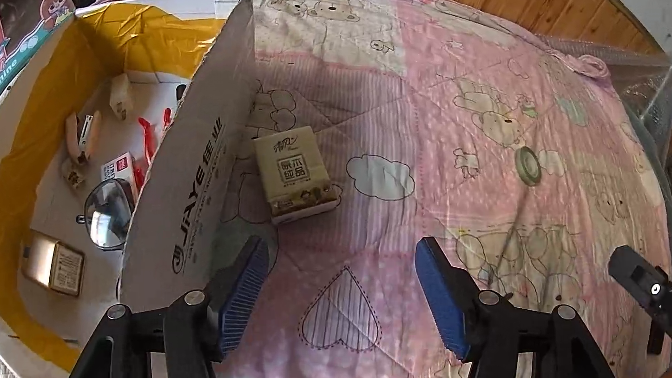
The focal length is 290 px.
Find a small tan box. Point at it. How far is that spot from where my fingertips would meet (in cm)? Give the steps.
Where the fingertips would meet: pixel (340, 240), depth ≈ 13.1 cm
Small tan box: pixel (299, 189), depth ≈ 22.2 cm
Ahead = object depth - fingertip depth = 22.2 - 13.1 = 9.1 cm
Right of the fingertips ≈ -3.3 cm
Down from the fingertips ≈ -1.6 cm
Total distance = sqrt(ahead^2 + right^2 + down^2) = sqrt(9.1^2 + (-3.3)^2 + (-1.6)^2) = 9.8 cm
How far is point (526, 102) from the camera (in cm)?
37.0
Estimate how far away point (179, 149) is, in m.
0.13
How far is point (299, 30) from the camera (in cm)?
36.1
